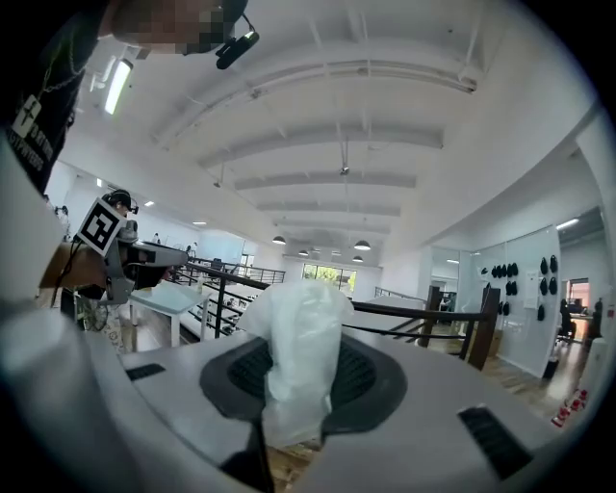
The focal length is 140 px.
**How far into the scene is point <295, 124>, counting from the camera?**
It's about 2068 millimetres away.

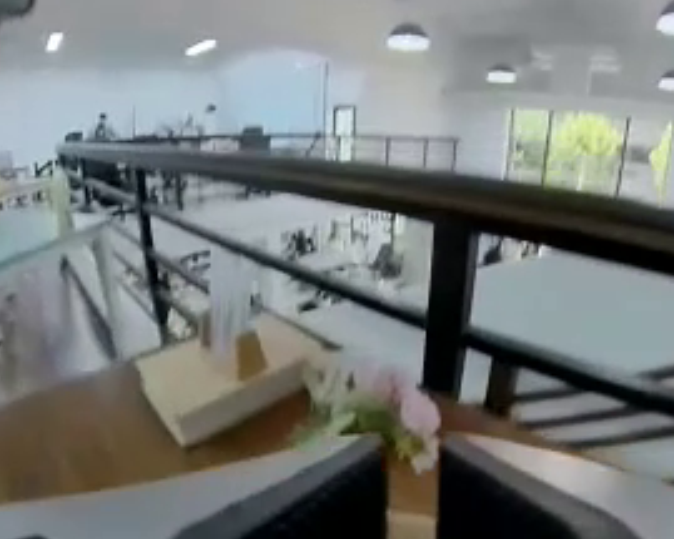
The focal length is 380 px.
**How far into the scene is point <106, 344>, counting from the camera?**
It's about 1959 millimetres away.

